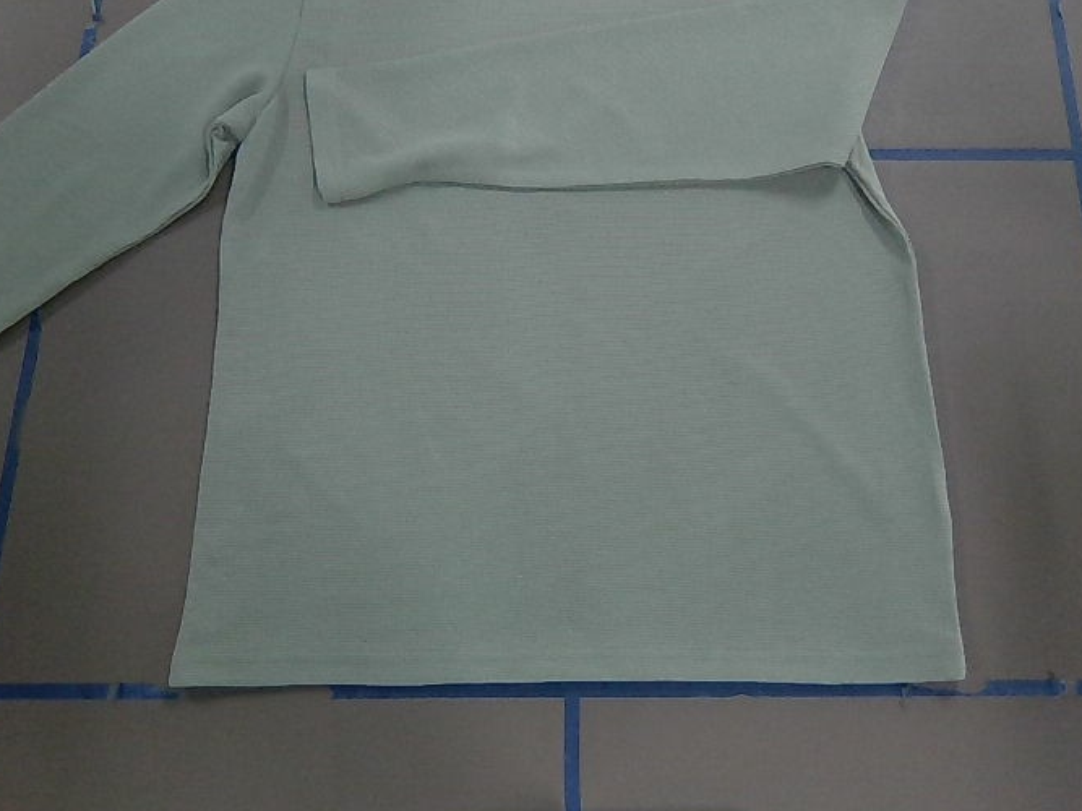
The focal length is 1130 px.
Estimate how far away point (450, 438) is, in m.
0.815
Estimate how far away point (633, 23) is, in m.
0.935
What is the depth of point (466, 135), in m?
0.887
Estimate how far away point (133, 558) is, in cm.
78.7
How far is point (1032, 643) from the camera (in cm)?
77.1
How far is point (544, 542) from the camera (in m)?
0.790
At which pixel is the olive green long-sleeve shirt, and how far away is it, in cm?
(669, 175), 88.8 cm
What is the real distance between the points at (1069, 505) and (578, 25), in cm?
52.7
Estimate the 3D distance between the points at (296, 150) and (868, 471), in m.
0.500
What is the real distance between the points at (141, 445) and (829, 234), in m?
0.533
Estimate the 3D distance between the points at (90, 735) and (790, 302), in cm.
56.4
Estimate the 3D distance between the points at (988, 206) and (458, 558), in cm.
48.6
